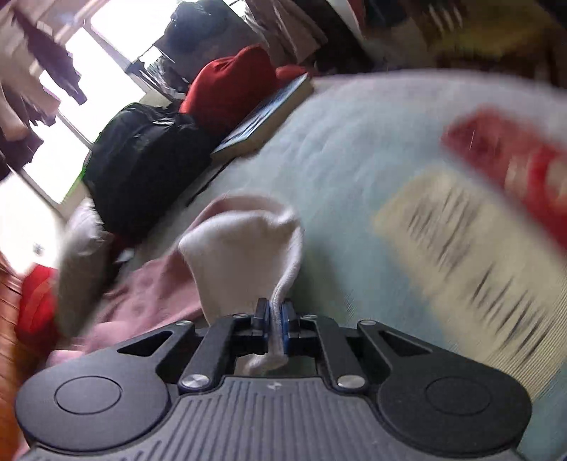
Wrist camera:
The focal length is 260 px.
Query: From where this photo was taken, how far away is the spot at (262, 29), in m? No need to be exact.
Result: 1.34
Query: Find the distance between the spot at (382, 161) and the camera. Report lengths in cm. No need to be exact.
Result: 21
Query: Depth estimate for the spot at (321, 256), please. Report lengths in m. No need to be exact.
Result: 0.18
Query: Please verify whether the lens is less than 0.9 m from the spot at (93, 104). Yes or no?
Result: No
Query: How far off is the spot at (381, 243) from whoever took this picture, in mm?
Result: 157
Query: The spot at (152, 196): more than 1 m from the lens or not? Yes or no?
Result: No
